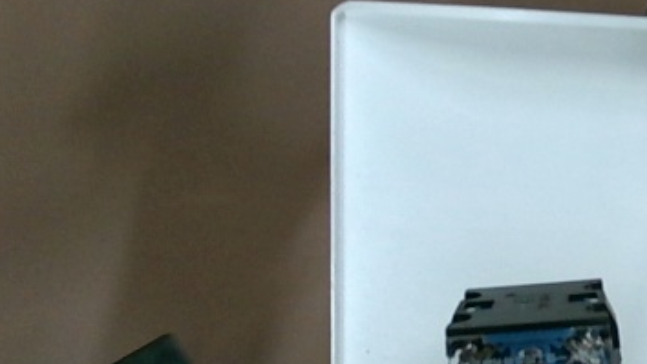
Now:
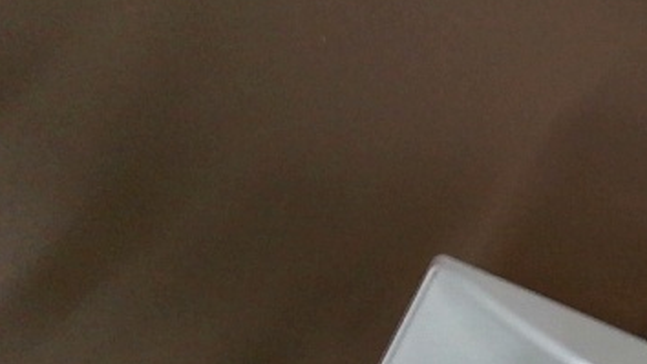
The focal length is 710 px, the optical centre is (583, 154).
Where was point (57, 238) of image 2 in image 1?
[103, 199]
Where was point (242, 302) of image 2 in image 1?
[269, 199]
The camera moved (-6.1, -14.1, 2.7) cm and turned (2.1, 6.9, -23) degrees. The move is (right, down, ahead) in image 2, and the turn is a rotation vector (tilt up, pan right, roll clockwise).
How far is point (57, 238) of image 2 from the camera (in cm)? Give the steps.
Same point in image 1: (103, 199)
Lens distortion: too large to triangulate
Depth: about 40.2 cm
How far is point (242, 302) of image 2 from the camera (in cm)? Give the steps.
Same point in image 1: (269, 199)
Lens distortion: small
Corrected for the turn = (269, 199) rotated by (-2.1, -6.9, 23) degrees = (166, 76)
Disparity in y = 76 - 302 = -226 px
Pixels from centre = 76 - 154 = -78 px
Depth = (focal length * move down - pixels from centre * move ahead) / disparity = (710 * (-14.1) - (-78) * 2.7) / (-226) = (-10011 - (-210.6)) / (-226) = -9800.4 / (-226) = 43.4 cm
